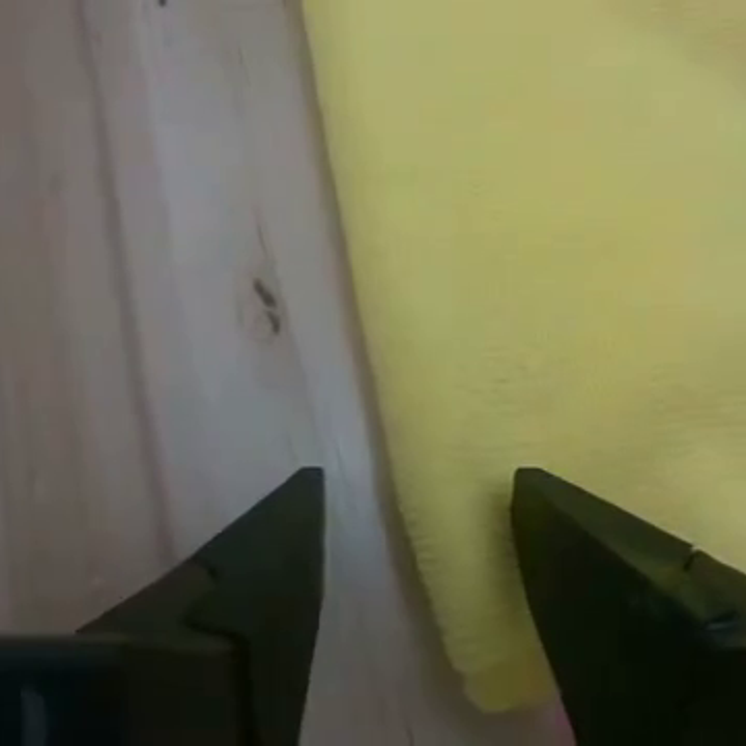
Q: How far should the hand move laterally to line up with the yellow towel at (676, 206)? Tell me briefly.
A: 5.4 centimeters to the right, approximately.
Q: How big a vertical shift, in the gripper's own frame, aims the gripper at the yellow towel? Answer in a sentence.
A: Jog 4.0 centimeters up.
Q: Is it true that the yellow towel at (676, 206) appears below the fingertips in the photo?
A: No.
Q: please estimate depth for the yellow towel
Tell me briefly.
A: Roughly 13.6 centimeters.
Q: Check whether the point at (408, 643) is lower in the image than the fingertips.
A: Yes.
